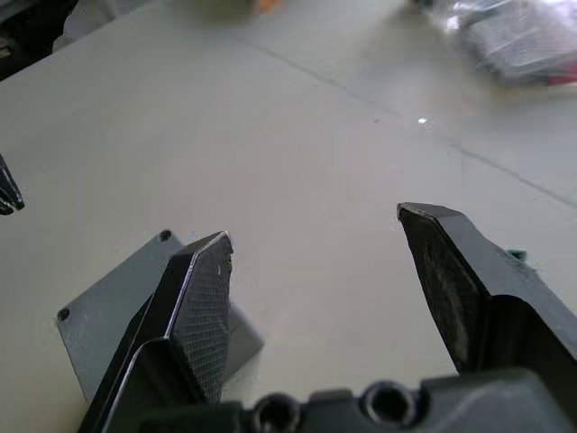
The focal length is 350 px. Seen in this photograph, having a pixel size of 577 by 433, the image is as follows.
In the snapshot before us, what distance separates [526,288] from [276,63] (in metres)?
0.378

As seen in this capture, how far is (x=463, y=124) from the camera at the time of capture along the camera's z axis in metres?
0.278

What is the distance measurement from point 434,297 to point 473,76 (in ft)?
0.978

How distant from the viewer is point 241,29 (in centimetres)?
45.7

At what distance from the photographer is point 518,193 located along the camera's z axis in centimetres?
23.2

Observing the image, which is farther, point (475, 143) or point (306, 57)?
point (306, 57)

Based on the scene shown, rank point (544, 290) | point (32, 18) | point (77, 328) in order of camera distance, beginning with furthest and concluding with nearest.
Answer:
1. point (32, 18)
2. point (77, 328)
3. point (544, 290)

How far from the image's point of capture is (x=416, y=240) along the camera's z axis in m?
0.093

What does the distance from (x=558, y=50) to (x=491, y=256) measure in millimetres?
281

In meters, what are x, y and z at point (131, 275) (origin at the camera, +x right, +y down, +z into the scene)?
(-0.081, 0.032, 0.179)

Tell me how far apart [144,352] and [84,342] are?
0.129m

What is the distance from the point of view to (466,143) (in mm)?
267

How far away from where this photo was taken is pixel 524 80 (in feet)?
0.923

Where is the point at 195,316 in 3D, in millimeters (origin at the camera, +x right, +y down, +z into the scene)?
(-19, 21, 71)

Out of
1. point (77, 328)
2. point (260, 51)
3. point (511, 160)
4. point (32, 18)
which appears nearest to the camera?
point (77, 328)

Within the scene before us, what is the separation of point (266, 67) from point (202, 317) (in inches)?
14.30

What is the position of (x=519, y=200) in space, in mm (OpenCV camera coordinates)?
(151, -8, 228)

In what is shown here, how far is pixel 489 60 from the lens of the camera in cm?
29.1

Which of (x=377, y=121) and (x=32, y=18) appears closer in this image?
(x=377, y=121)

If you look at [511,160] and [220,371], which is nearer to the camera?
[220,371]

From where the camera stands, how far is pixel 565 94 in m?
0.274

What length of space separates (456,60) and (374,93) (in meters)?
0.085

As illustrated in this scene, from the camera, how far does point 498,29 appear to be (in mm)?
284
